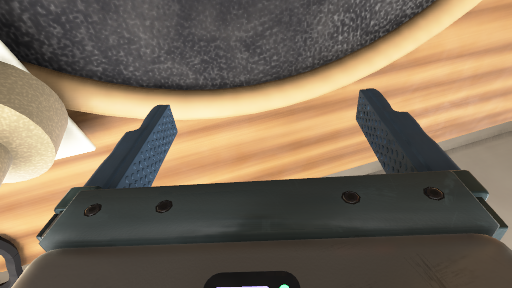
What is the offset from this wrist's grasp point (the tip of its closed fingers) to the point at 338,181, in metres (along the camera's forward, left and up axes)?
(-0.087, -0.019, -0.030)

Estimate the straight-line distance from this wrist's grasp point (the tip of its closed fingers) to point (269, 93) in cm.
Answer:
20.4

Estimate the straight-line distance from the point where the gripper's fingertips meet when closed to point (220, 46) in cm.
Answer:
19.6

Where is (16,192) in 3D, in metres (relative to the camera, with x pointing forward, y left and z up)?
(0.403, 0.360, -0.073)

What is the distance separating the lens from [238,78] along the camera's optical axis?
361mm

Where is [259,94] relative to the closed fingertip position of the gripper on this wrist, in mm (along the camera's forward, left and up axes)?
(196, 0, 47)

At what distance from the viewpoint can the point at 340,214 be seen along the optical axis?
66mm

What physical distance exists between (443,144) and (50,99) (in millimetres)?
2349

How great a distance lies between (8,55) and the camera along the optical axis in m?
0.24

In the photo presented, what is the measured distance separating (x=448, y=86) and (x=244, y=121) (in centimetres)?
39.0

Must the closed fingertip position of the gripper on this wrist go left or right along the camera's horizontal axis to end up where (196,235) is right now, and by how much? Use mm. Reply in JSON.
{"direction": "left", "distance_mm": 19}

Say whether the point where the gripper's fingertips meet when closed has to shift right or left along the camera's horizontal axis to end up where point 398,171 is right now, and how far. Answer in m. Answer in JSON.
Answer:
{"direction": "right", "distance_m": 0.053}

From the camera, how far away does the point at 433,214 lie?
63 millimetres

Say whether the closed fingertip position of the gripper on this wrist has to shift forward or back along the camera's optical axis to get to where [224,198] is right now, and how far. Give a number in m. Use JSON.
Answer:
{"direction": "back", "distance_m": 0.088}

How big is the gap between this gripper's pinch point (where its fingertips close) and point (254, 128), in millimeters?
280

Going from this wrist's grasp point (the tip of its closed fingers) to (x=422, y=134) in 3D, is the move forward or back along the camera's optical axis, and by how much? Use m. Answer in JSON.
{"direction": "back", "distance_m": 0.052}

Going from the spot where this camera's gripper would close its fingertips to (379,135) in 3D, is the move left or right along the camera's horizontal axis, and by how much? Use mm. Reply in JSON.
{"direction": "right", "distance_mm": 54}

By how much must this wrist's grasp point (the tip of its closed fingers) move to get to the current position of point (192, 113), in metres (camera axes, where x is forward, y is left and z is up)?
(0.181, 0.086, 0.019)

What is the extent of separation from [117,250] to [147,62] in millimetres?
295

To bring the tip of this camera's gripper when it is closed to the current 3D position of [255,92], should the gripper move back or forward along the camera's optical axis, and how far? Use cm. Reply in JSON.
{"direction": "forward", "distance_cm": 19.6}
